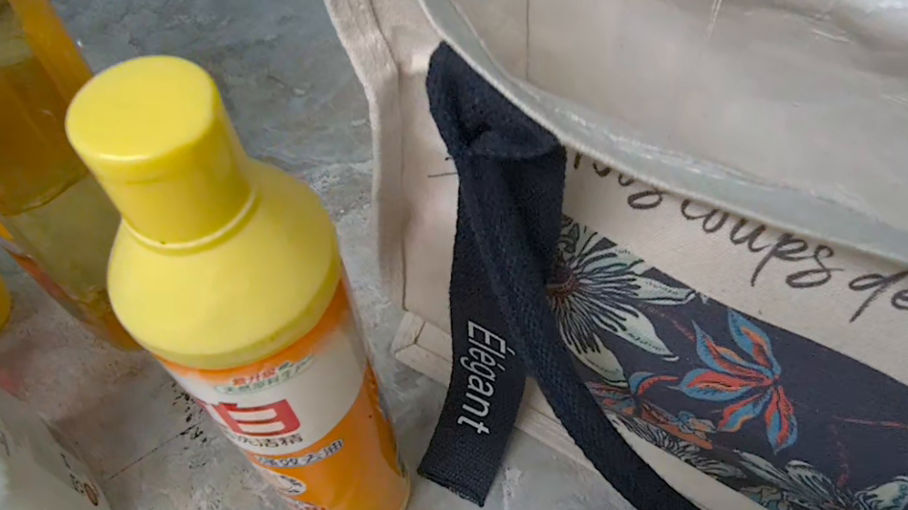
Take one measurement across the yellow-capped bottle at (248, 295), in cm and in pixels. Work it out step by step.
True span ≈ 4.9 cm
Edges: (168, 368), (331, 222)
Apparent span = sqrt((331 - 168)^2 + (368 - 222)^2) = 219 px
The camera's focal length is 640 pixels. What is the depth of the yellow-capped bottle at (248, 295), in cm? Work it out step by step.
Distance = focal length * true span / apparent span = 640 * 4.9 / 219 = 14.3 cm
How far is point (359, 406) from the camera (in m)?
0.208
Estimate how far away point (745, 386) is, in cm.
22.7
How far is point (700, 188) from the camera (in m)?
0.138
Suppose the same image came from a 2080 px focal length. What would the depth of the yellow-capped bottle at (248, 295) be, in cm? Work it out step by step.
Distance = focal length * true span / apparent span = 2080 * 4.9 / 219 = 46.5 cm
